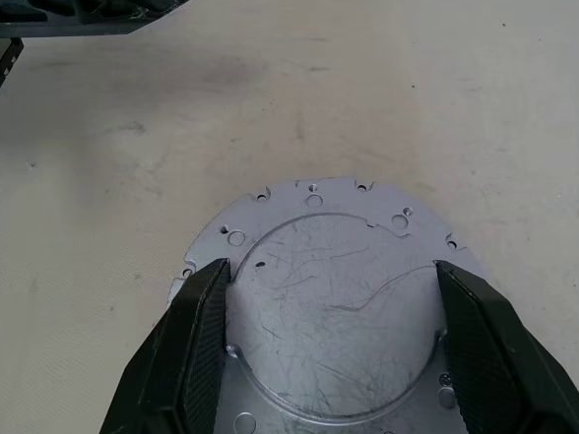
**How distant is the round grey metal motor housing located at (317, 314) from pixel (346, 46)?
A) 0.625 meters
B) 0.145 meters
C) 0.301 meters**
B) 0.145 meters

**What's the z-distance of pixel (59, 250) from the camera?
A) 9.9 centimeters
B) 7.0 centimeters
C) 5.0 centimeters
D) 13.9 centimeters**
D) 13.9 centimeters

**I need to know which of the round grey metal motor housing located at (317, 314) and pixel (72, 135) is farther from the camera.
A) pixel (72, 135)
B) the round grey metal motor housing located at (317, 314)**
A) pixel (72, 135)

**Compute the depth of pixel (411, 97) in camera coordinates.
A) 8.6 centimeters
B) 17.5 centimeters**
B) 17.5 centimeters

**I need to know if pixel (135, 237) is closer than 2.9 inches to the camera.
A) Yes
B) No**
B) No

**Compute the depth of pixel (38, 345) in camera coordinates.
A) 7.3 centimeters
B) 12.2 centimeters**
B) 12.2 centimeters

